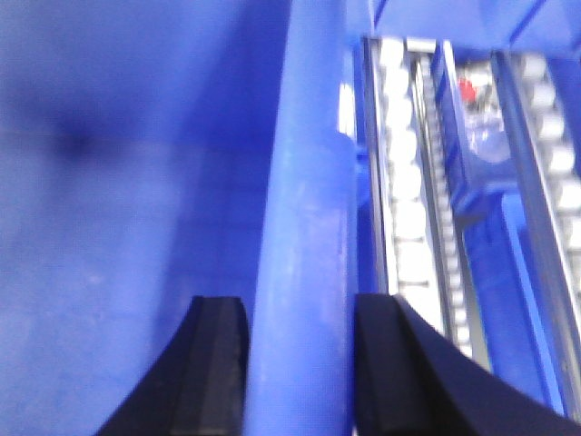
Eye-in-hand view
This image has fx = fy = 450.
Input: Which has the larger distance to the camera, the surface at <113, 420> or the surface at <231, 94>? Reply in plain English.
Output: I think the surface at <231, 94>.
Input: What's the depth to the surface at <62, 36>, in centimeters? Reply in plain English.
Output: Roughly 24.0 cm from the viewpoint.
Input: What's the camera depth reading for the surface at <561, 143>, in centimeters? Reply in plain English.
Output: It's roughly 41.0 cm from the lens.
